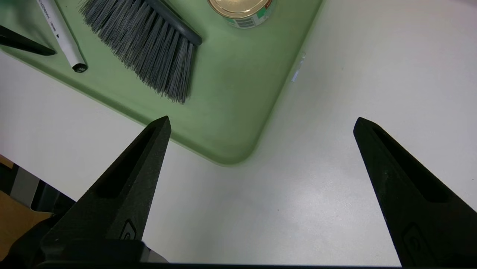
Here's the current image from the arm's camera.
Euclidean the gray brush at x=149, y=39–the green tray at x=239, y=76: 9.4 cm
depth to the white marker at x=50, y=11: 28.4 cm
